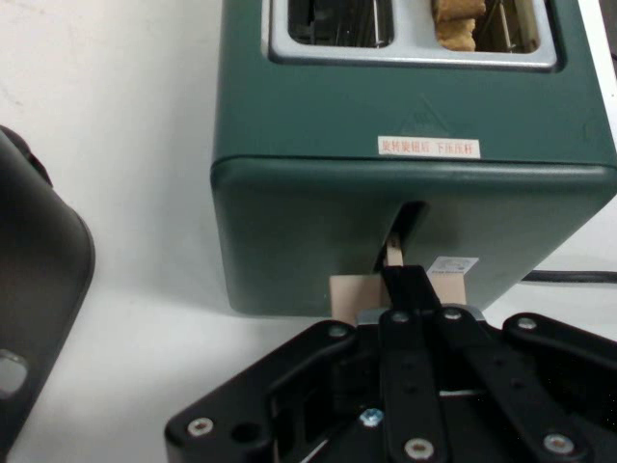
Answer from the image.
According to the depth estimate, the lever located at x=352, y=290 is 21.3 centimetres from the camera.
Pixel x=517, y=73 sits 18.4 centimetres from the camera.
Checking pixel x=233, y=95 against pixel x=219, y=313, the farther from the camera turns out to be pixel x=219, y=313.
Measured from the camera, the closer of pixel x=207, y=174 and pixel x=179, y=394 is pixel x=179, y=394.
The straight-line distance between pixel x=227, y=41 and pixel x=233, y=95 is 2.2 centimetres.
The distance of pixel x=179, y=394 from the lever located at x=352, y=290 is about 12.6 centimetres.
